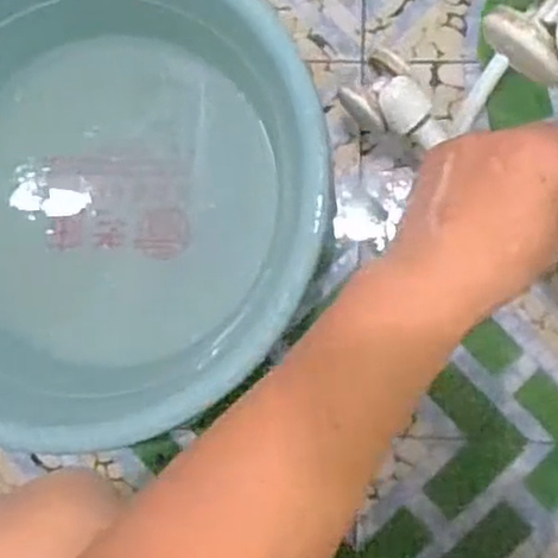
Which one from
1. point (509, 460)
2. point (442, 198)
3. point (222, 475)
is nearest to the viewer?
point (222, 475)

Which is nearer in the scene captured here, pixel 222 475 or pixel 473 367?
pixel 222 475

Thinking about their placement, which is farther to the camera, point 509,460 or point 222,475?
point 509,460

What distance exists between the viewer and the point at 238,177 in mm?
653

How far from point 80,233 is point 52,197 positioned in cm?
3.6

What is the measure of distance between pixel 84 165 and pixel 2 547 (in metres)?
0.385

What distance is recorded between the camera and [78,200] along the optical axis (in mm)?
656

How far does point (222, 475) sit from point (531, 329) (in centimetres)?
39.7

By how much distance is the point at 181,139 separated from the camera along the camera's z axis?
659 mm

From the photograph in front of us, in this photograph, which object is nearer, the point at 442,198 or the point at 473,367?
the point at 442,198

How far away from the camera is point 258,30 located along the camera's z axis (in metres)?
0.529

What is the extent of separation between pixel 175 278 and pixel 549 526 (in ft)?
1.117

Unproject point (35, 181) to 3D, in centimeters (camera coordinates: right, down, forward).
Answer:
(-19.5, -7.9, 64.8)

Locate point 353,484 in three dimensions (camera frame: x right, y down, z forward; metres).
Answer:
(0.027, 0.075, 0.310)

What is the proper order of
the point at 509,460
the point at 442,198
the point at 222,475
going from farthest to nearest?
the point at 509,460
the point at 442,198
the point at 222,475

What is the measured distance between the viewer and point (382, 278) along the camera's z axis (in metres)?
0.335

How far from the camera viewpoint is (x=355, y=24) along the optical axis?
650 mm

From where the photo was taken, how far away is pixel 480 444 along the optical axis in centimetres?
63.8

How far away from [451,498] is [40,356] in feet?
1.075

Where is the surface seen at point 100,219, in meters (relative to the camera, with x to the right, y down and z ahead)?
(-0.144, -0.049, 0.658)

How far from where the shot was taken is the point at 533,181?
342mm

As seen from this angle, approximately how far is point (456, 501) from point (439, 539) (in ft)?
0.101

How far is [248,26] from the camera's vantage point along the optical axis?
21.02 inches
